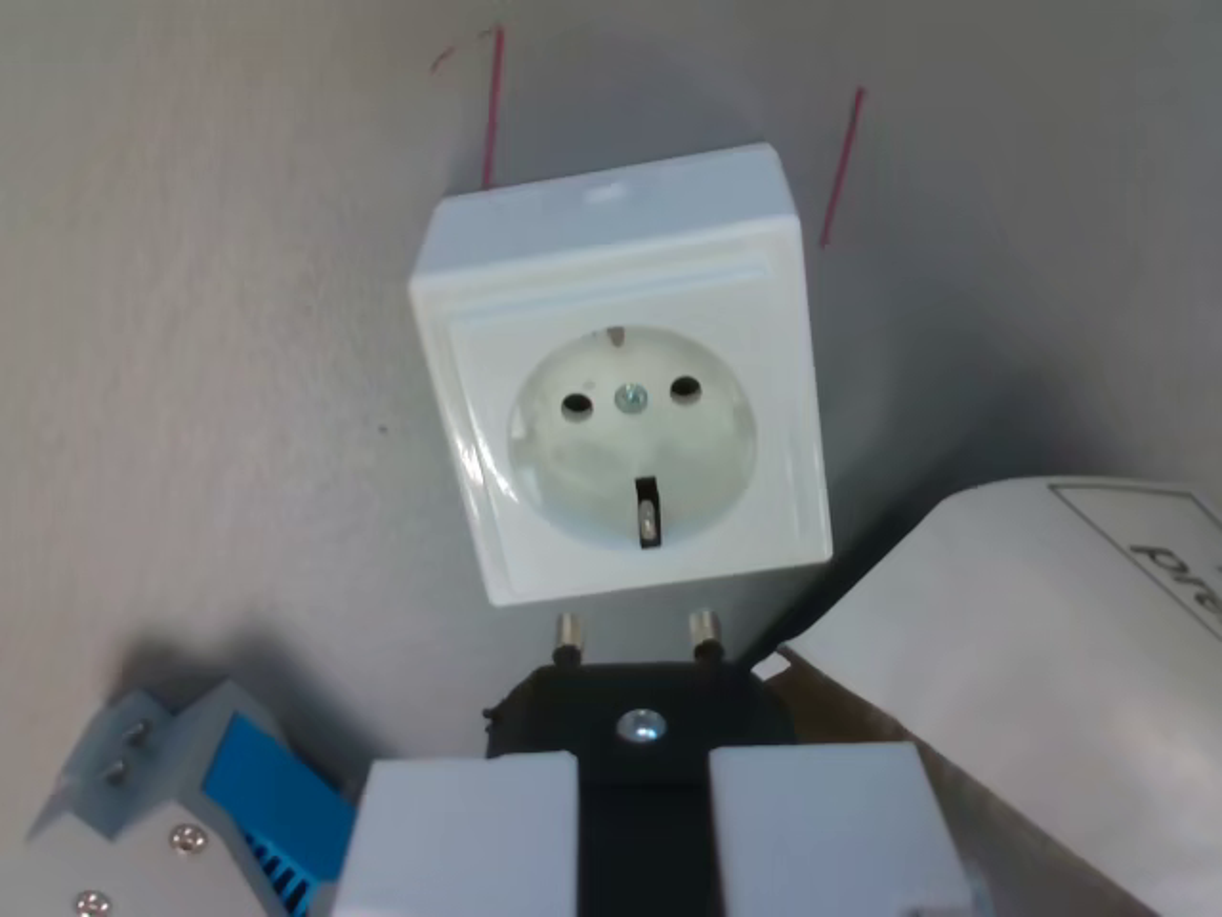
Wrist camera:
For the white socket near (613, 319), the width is 59 mm.
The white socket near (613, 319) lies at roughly 175 mm from the camera.
